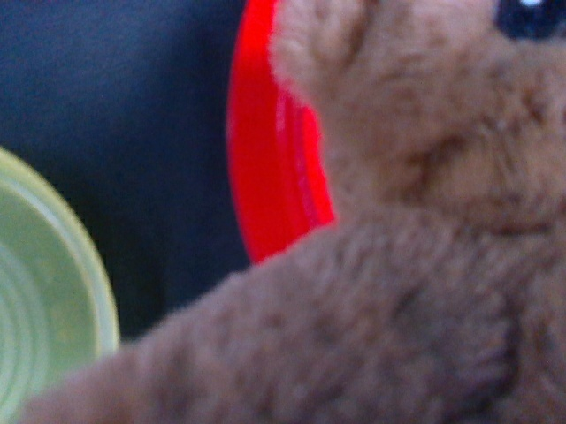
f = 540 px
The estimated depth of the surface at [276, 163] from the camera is 13 cm.
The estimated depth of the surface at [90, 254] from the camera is 22 cm.
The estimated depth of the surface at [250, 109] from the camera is 13 cm.
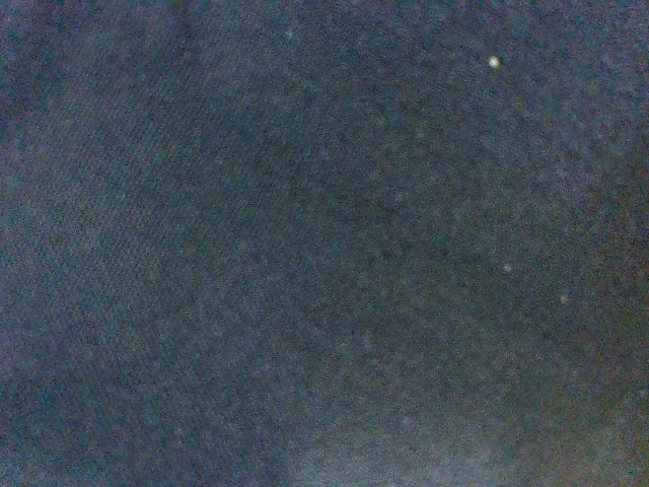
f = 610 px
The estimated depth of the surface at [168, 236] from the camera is 7 cm.
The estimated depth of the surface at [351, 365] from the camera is 7 cm.
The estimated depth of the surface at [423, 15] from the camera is 7 cm.
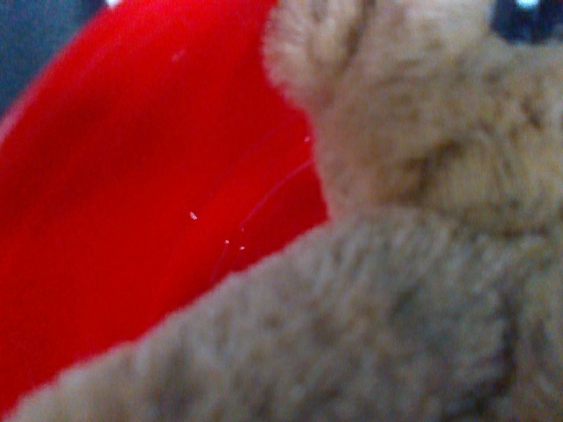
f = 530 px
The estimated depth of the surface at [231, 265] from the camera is 15 cm.
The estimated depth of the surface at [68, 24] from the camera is 15 cm.
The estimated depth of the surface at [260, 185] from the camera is 15 cm.
